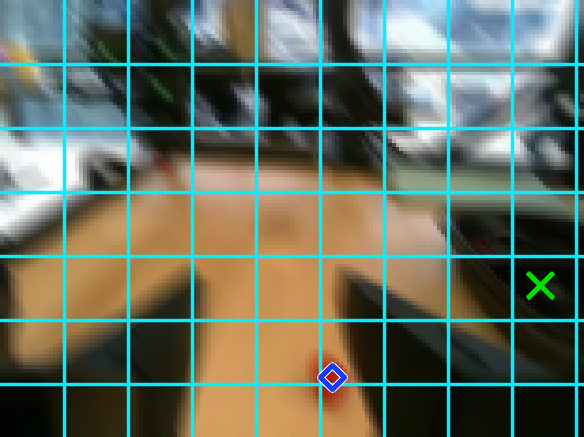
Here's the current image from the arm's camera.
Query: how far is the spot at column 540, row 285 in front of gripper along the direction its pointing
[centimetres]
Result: 22.7 centimetres
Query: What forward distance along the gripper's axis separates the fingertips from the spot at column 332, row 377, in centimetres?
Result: 13.0 centimetres
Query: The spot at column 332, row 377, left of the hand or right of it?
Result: right
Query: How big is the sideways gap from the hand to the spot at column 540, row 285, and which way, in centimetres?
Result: right: 27.1 centimetres
